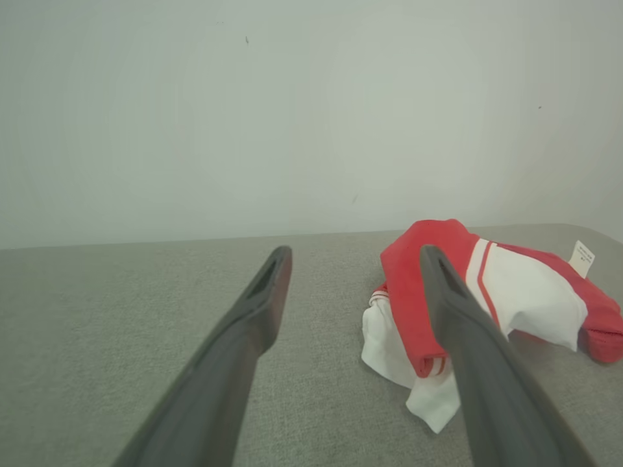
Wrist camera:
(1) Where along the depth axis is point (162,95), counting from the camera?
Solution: approximately 49.4 cm
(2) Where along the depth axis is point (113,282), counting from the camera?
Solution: approximately 32.8 cm
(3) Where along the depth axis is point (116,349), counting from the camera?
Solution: approximately 24.6 cm
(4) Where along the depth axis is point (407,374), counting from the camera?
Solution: approximately 22.1 cm
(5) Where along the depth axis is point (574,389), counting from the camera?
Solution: approximately 21.3 cm
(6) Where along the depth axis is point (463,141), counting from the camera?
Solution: approximately 60.3 cm
